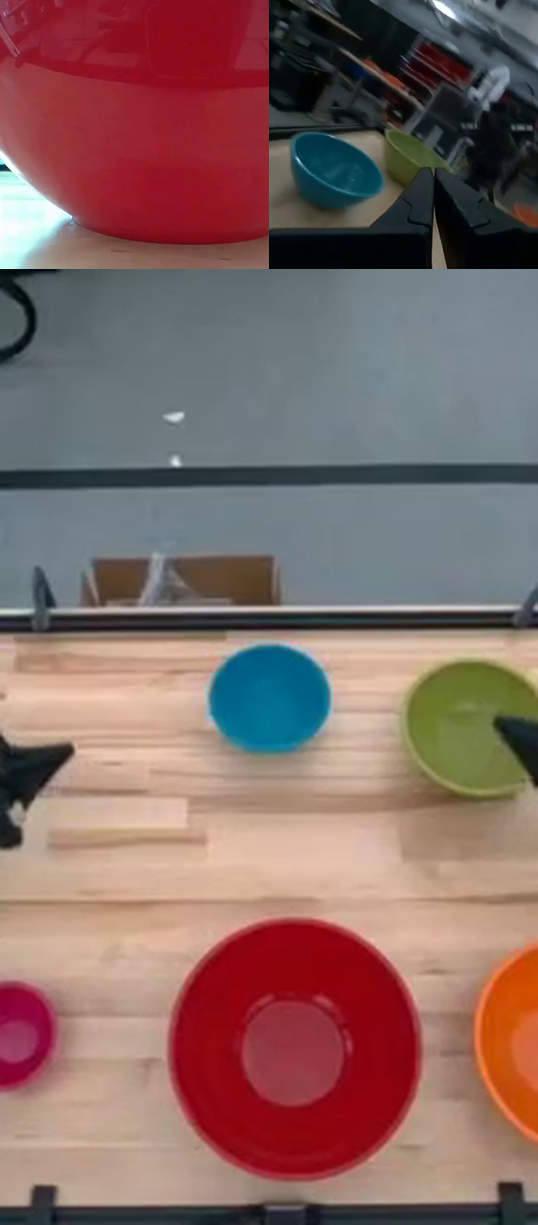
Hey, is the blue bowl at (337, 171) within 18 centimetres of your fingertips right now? No.
